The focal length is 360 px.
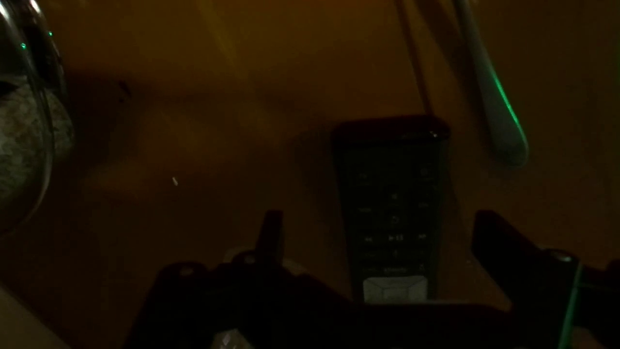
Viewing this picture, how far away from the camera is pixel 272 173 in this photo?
0.636ft

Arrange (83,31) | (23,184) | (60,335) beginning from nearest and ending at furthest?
(23,184) → (83,31) → (60,335)

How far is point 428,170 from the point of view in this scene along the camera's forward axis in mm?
155

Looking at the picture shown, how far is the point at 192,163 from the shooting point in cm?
19.5

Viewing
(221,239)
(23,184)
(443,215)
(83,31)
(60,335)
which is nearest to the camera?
(23,184)

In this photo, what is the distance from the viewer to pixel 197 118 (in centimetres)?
18.2

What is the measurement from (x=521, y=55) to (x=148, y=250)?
0.23 m

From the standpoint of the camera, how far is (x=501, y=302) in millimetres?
226

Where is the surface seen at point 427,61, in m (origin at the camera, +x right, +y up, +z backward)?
(0.052, 0.052, -0.159)

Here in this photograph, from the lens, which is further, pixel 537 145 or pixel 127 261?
pixel 127 261

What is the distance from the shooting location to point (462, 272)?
216 millimetres

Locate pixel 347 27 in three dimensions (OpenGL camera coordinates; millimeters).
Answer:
(16, 65, -155)

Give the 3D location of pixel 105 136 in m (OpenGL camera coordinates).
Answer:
(-0.111, 0.021, -0.191)

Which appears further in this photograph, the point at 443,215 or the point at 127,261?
the point at 127,261

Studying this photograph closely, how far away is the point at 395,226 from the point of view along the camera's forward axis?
0.17 m

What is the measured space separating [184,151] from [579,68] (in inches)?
7.53

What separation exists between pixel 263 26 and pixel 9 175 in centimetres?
11.5

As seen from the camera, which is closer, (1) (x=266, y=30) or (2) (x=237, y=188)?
(1) (x=266, y=30)

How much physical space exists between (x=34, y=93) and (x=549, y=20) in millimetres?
210

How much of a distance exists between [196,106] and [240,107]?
22 millimetres

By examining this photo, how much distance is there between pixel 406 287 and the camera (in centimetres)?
18.7

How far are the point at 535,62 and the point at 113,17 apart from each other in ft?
0.62

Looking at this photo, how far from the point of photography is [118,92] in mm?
179
